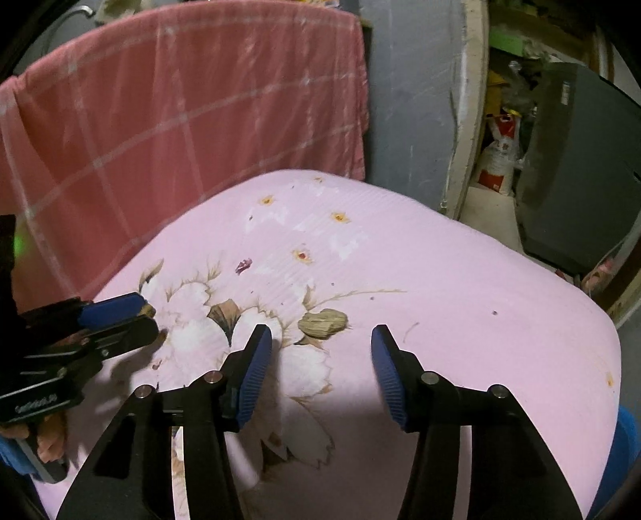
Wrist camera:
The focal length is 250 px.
The spot at pixel x=265, y=81 appears at a camera distance of 24.9 cm.
The distance between the lens and the spot at pixel x=438, y=337 is 12.8 cm.
The spot at pixel x=447, y=333 sits 12.9 cm from the camera.
In the real scene, the spot at pixel x=430, y=203 and the spot at pixel x=265, y=81 are separated by 50.9 cm, point to point.
